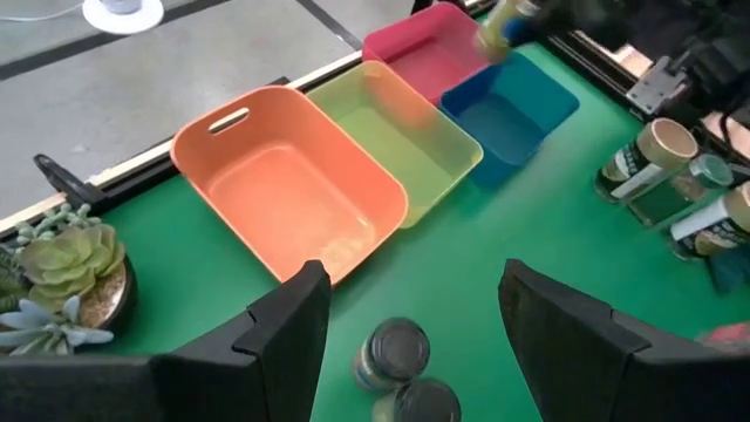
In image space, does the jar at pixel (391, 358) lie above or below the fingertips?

The jar at pixel (391, 358) appears below the fingertips in the shot.

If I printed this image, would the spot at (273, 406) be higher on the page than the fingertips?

No.

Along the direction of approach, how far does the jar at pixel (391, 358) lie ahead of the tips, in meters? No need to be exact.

The jar at pixel (391, 358) is 0.12 m ahead.

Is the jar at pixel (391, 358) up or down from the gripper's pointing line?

Go down.

